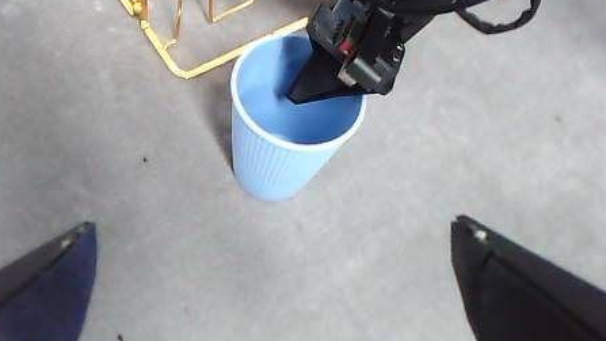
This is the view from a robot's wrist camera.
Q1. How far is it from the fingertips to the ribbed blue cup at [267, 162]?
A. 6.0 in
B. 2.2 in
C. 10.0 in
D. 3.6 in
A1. C

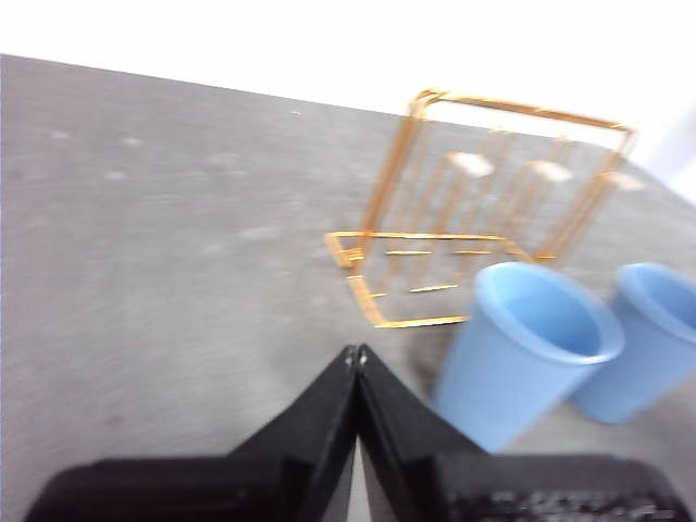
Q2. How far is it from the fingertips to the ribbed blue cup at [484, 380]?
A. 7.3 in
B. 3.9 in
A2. A

